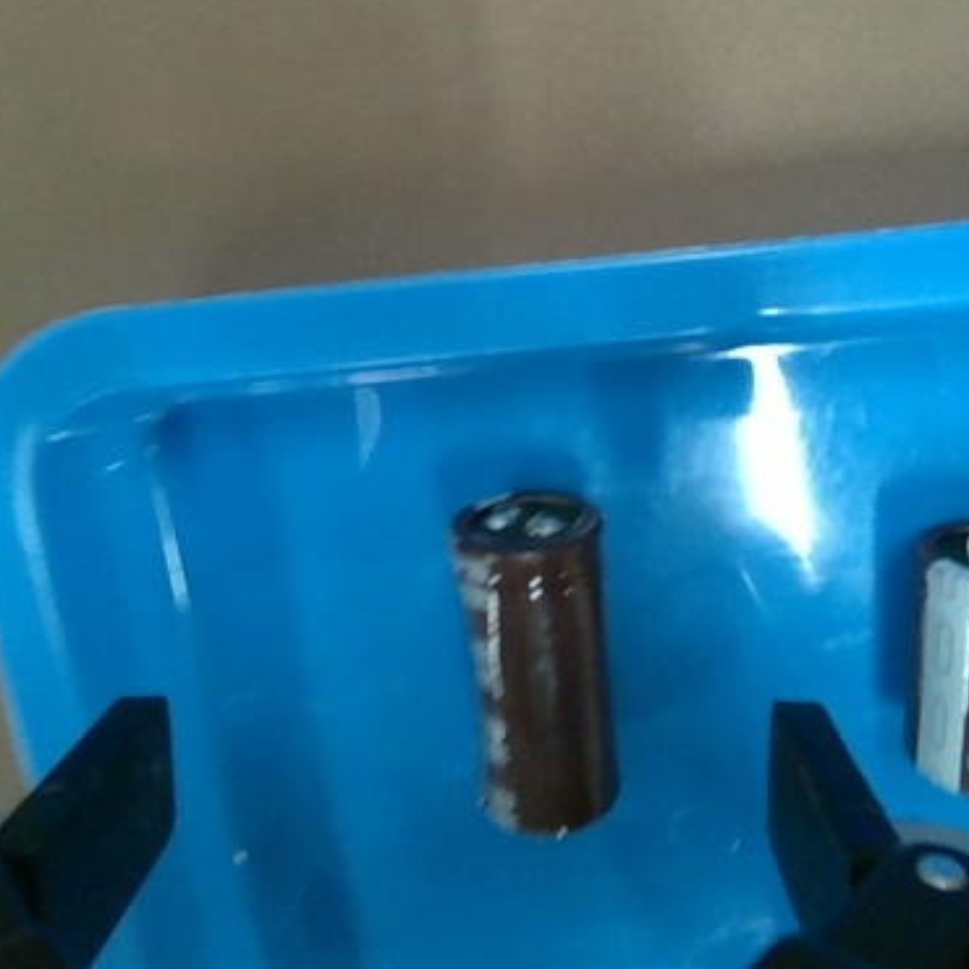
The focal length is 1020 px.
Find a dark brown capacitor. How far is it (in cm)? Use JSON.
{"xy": [530, 559], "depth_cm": 18.0}
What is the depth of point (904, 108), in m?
0.188
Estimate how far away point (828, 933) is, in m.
0.089
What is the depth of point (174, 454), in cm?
20.5
